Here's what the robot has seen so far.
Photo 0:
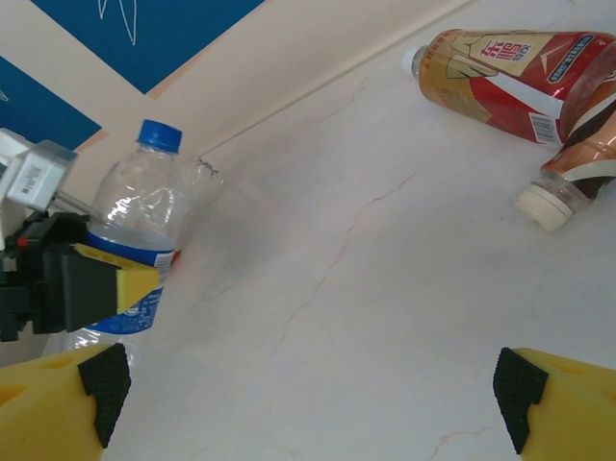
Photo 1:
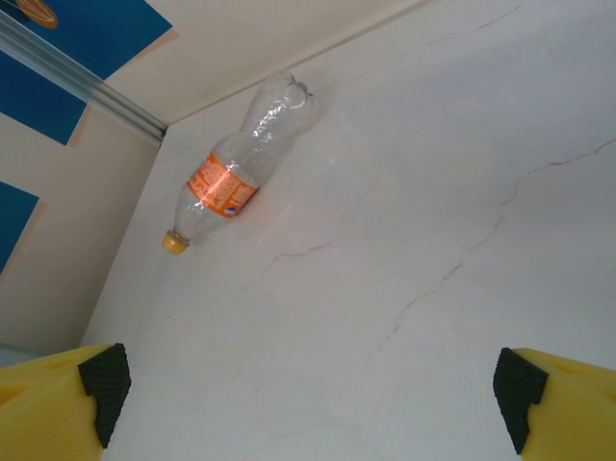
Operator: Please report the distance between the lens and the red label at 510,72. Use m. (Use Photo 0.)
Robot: 0.270 m
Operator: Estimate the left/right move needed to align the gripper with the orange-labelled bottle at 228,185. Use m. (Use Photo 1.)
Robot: 0.092 m left
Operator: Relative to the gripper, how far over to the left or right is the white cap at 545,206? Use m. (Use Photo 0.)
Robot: 0.151 m right
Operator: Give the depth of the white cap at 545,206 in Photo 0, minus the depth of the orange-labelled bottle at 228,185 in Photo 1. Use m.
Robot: -0.183 m
